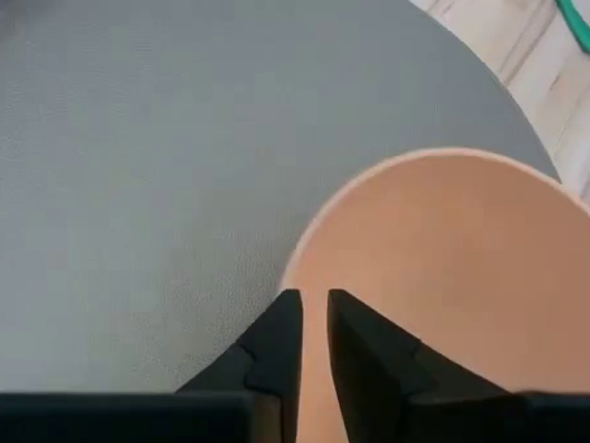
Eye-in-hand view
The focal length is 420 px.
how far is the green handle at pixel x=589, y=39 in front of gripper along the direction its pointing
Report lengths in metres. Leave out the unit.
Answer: 0.229
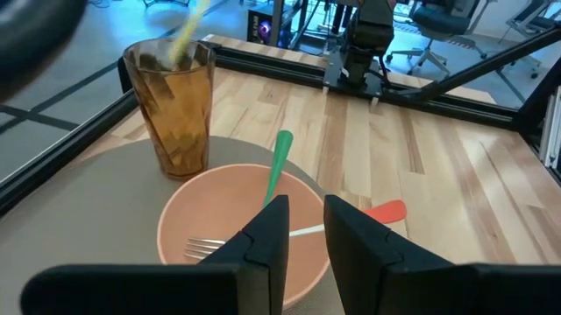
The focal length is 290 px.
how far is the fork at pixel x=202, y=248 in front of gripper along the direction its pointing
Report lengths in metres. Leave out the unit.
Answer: 0.134
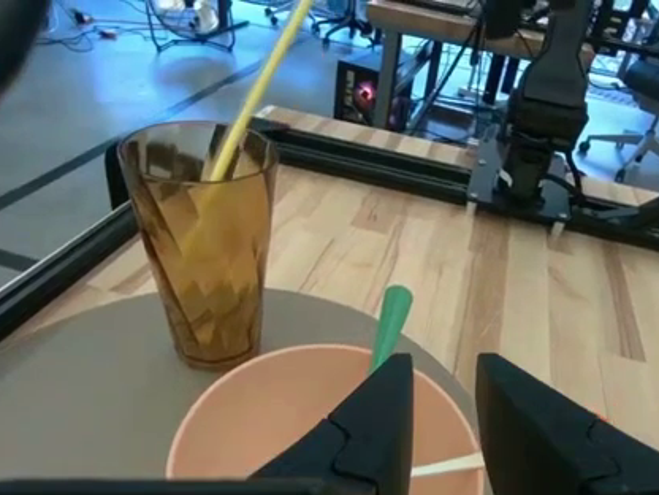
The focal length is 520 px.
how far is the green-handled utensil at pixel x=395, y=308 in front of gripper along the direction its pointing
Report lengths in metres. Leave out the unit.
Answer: 0.184
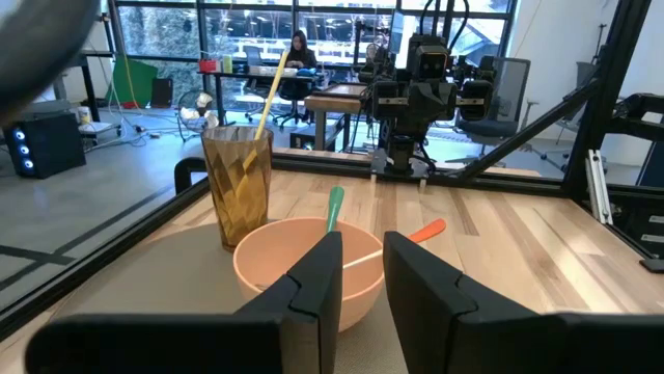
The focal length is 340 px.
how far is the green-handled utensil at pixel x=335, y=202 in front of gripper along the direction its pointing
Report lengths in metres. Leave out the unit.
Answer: 0.272
